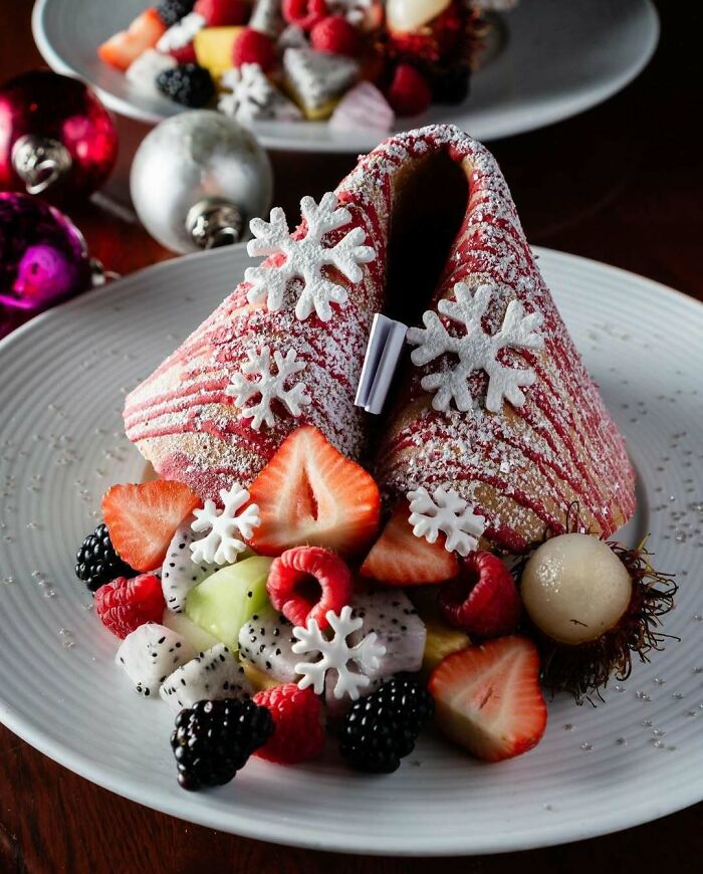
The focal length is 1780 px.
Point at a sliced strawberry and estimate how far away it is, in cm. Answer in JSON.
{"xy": [313, 498], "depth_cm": 51.3}
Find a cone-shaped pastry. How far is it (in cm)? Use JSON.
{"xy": [485, 360], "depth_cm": 52.3}
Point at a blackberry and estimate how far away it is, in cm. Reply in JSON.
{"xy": [217, 739], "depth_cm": 45.7}
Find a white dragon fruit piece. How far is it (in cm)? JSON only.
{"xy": [206, 680], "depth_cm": 48.6}
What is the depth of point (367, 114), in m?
0.781
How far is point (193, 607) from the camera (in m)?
0.510
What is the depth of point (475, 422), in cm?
52.3
